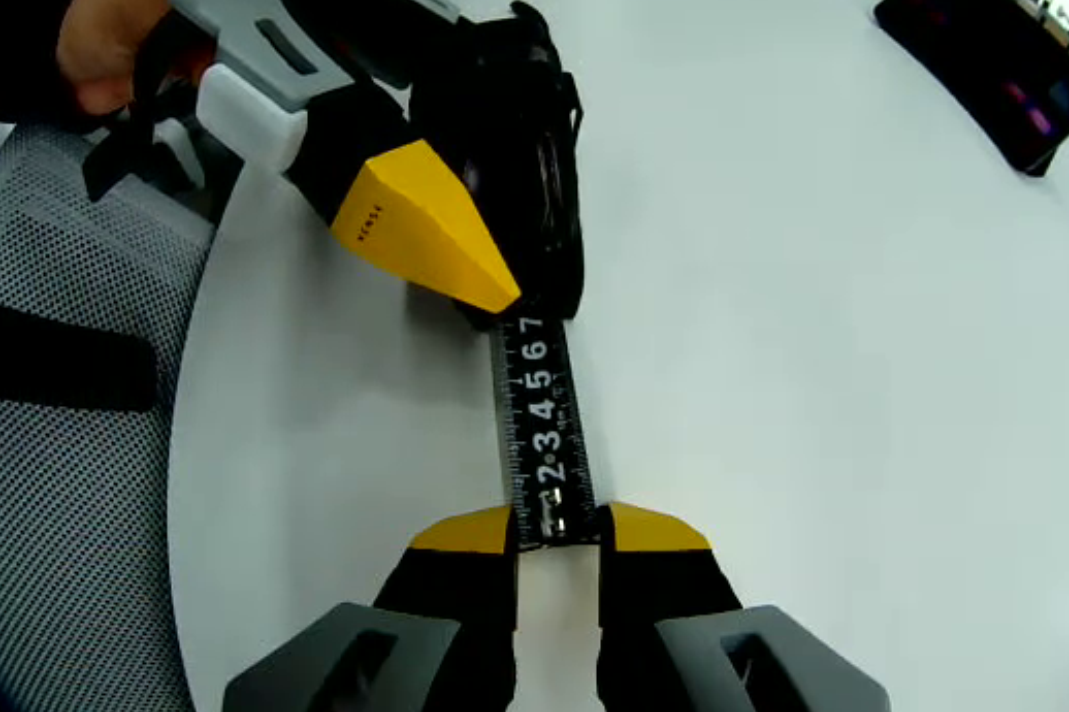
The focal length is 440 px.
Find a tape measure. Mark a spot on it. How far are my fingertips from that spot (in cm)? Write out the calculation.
Where the fingertips would meet: at (573, 493), depth ≈ 12.5 cm
Tape measure: at (543, 446), depth ≈ 11.5 cm
Forward = object depth - fingertip depth = 11.5 - 12.5 = -1.0 cm
Right of the fingertips ≈ -0.8 cm
Down from the fingertips ≈ -2.0 cm
Total distance = sqrt(forward^2 + right^2 + down^2) = sqrt((-1.0)^2 + (-0.8)^2 + (-2.0)^2) = 2.4 cm
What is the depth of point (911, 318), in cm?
14.2
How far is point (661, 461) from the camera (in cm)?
12.9
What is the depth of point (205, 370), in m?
0.156
